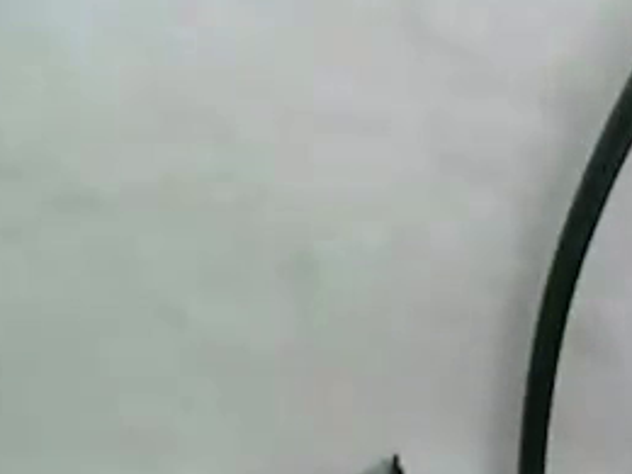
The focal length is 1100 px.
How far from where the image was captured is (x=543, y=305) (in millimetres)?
123

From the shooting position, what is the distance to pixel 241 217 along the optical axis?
0.131 meters

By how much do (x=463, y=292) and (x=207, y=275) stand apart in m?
0.030

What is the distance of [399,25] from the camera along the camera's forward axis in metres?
0.123

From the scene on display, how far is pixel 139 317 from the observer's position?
136 millimetres

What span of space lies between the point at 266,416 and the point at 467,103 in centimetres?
4.5

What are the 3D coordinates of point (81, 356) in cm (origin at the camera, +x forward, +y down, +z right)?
(13.8, 1.5, -2.8)

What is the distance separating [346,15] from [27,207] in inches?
1.74

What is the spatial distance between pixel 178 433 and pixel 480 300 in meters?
0.041

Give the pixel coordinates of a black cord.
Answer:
(591, 198)

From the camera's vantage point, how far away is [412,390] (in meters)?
0.131

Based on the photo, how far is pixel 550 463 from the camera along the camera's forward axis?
0.129 meters

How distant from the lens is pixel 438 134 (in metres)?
0.124

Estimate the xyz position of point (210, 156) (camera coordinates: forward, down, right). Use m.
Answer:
(0.130, -0.009, -0.012)

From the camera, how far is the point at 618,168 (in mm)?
119
